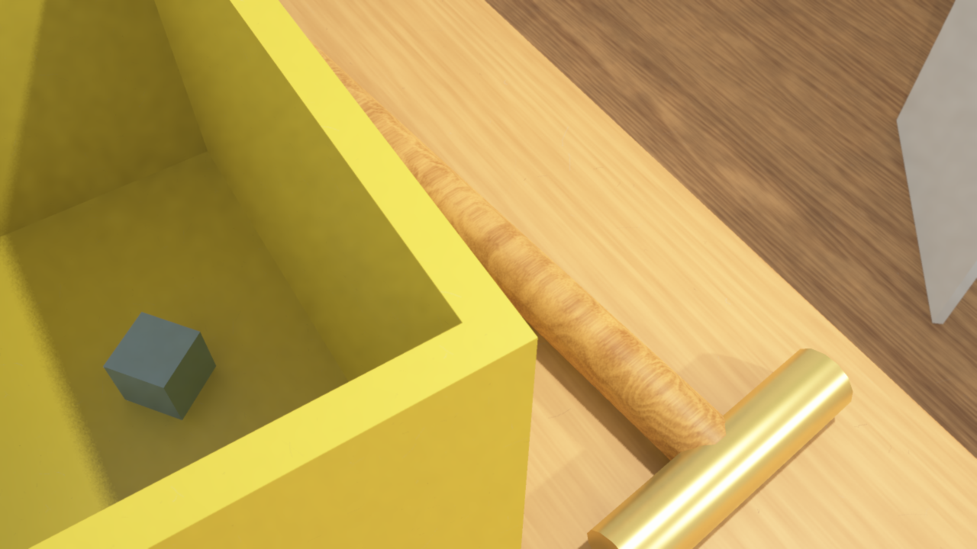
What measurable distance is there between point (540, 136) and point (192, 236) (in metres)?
0.166

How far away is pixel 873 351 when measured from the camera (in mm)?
1262

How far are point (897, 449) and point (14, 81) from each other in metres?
0.364

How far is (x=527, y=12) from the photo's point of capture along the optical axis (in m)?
1.672

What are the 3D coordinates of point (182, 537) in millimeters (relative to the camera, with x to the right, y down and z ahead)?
(-53, 45, 162)

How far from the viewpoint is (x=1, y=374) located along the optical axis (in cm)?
36.8

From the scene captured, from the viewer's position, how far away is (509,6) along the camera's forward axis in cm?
168.2

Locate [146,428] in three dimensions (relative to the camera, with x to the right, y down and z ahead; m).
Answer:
(-0.129, 0.058, 0.355)

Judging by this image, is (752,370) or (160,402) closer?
(160,402)

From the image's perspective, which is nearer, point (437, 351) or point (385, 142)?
point (437, 351)

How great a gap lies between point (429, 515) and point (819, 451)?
0.193 meters

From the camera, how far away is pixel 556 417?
36.1 cm

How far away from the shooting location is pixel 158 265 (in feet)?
1.310

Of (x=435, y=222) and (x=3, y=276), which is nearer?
(x=435, y=222)

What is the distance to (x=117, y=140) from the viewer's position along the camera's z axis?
40.6 cm

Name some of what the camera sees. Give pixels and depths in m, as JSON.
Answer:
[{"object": "cube", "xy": [160, 365], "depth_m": 0.342}]

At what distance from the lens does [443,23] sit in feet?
1.626

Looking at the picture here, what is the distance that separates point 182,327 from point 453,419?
196 millimetres
